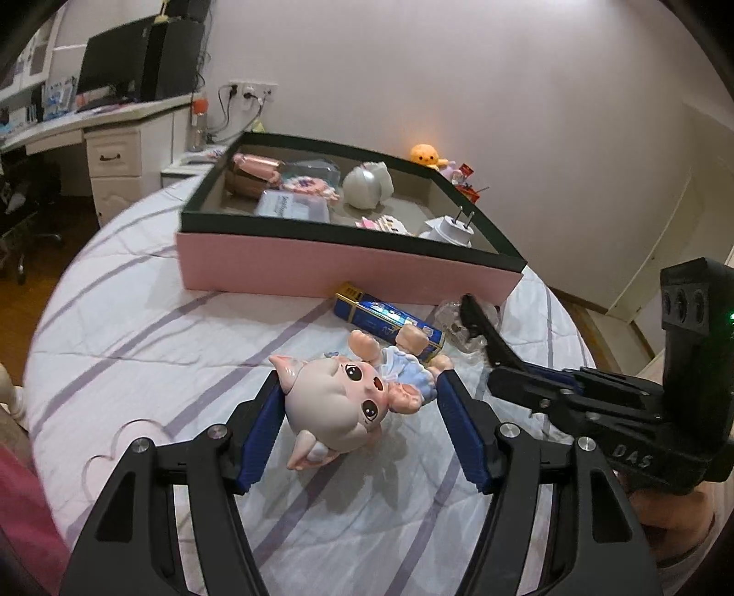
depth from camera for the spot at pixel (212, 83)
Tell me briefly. Around 90.0 centimeters.
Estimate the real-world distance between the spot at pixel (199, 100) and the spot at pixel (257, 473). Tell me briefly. 142.5 centimeters or so.
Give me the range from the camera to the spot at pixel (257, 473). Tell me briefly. 7.1 centimeters from the camera.
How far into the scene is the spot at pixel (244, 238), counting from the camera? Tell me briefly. Approximately 15.5 centimeters.
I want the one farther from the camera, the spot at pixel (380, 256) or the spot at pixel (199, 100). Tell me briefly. the spot at pixel (199, 100)
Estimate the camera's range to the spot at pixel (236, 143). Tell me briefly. Its depth is about 26.0 centimeters.
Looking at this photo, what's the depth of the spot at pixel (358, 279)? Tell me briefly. Somewhere near 19.6 centimeters.
